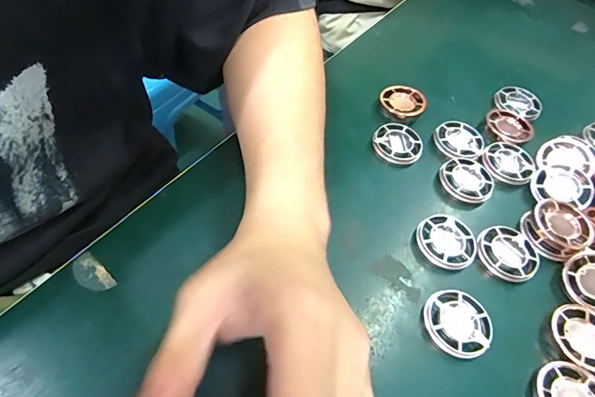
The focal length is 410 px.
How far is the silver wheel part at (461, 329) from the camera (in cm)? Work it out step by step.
Edge pixels: (422, 324), (492, 324)
Actual size: about 4.3 cm
Size in the image = 492 - 422 = 70 px
Distance from the camera = focal length * actual size / size in the image = 410 * 4.3 / 70 = 25.2 cm
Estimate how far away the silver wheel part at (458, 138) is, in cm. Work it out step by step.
Edge pixels: (432, 140), (484, 140)
Actual size: about 4.3 cm
Size in the image = 484 - 432 = 52 px
Distance from the camera = focal length * actual size / size in the image = 410 * 4.3 / 52 = 33.9 cm
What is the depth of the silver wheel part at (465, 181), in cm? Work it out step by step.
Edge pixels: (438, 181), (493, 181)
Actual size: about 4.4 cm
Size in the image = 493 - 438 = 55 px
Distance from the camera = focal length * actual size / size in the image = 410 * 4.4 / 55 = 32.8 cm
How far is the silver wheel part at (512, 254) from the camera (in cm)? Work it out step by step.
Edge pixels: (477, 255), (539, 256)
Actual size: about 4.3 cm
Size in the image = sqrt((539 - 477)^2 + (256 - 255)^2) = 62 px
Distance from the camera = focal length * actual size / size in the image = 410 * 4.3 / 62 = 28.4 cm
